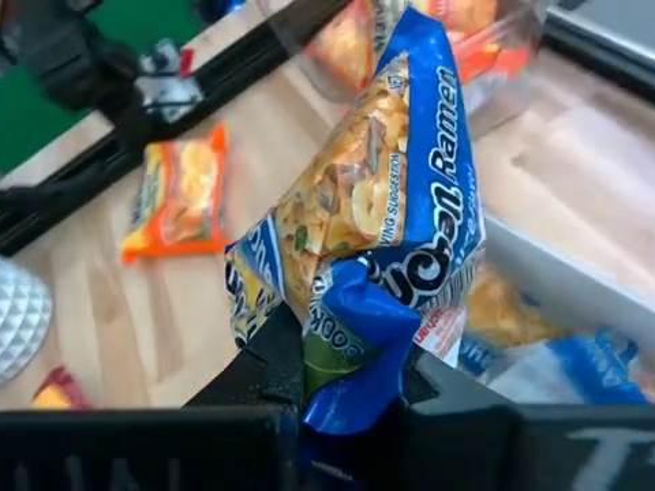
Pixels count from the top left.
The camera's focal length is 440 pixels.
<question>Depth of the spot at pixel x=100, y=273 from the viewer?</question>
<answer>roughly 45.7 cm</answer>
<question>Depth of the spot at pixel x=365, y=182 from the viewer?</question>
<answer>roughly 8.0 cm</answer>
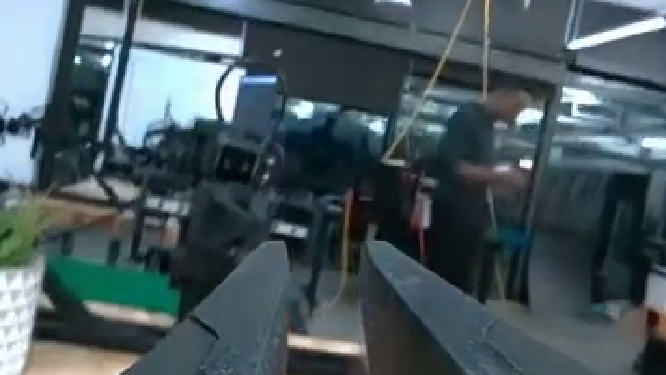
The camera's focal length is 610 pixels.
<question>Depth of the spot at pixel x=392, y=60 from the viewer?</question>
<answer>roughly 505.6 cm</answer>
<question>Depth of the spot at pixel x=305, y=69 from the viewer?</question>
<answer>roughly 495.6 cm</answer>
